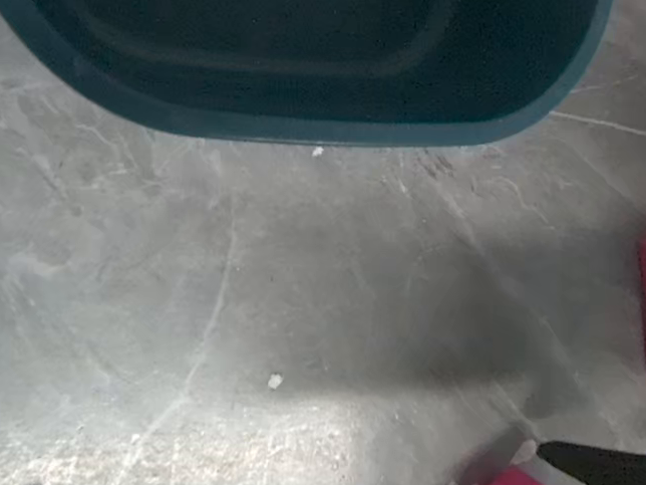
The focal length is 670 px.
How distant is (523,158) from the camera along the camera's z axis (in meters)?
0.259

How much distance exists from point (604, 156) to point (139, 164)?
18.8cm

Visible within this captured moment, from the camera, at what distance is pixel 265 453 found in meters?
0.239

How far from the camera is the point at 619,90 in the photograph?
27.1 cm

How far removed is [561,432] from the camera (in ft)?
0.959

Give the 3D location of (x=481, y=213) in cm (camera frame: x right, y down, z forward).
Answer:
(6.1, -1.2, 25.6)

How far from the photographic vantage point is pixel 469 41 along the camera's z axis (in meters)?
0.216

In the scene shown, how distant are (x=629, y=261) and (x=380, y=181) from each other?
0.131m

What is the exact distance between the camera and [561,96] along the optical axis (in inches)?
6.97

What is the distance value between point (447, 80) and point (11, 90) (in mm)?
127

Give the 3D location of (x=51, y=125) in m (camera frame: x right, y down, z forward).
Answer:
(-0.075, -0.032, 0.191)

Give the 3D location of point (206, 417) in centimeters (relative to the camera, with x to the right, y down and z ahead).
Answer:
(-3.6, 5.0, 22.8)

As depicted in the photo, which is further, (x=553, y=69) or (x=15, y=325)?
(x=15, y=325)

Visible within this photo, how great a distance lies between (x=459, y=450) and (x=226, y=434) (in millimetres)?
96

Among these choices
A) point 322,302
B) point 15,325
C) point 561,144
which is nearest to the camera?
point 15,325

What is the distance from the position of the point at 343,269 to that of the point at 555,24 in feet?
0.340

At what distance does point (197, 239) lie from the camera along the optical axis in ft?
0.704

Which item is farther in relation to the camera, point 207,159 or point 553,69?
point 207,159

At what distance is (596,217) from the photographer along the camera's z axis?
0.916ft

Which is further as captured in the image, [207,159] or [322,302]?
[322,302]

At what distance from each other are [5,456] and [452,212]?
15.9cm

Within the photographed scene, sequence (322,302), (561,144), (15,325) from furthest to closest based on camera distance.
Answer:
(561,144)
(322,302)
(15,325)

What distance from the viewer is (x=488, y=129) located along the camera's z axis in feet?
0.553
